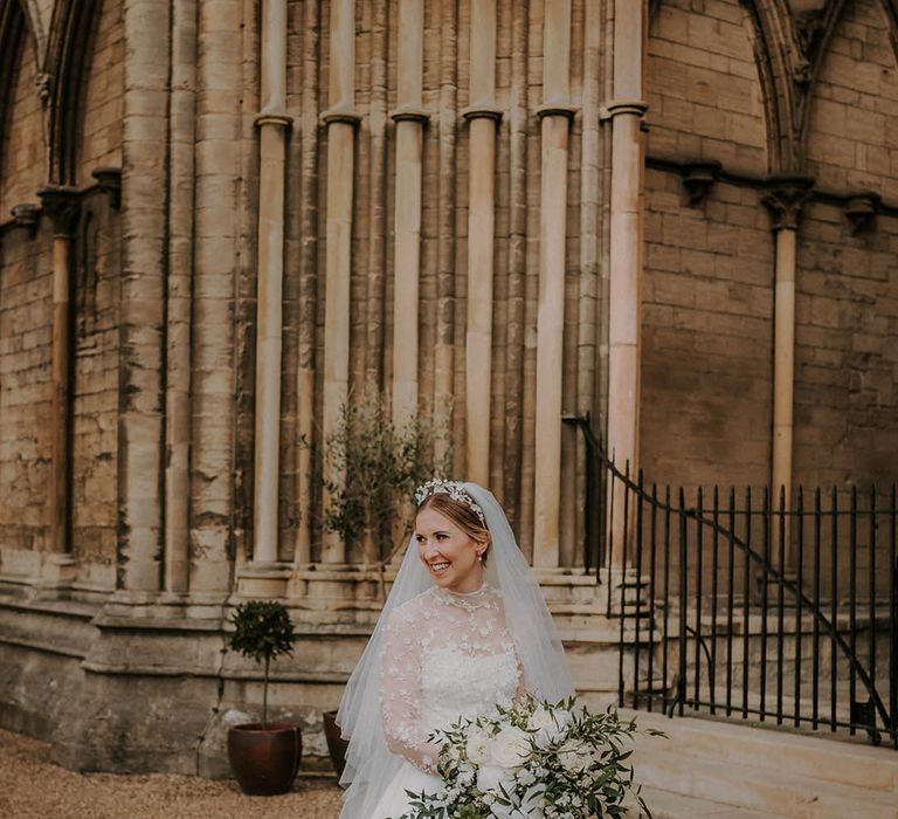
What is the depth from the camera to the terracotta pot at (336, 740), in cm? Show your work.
Edge pixels: (327, 711), (341, 775)
Physical size parallel to the image plane ≈ 37.8 cm
Size in the image = √((341 − 327)² + (775 − 711)²) = 66 px
Focal length ≈ 1430 px
Depth = focal length × physical size / size in the image = 1430 × 37.8 / 66 = 819.0 cm
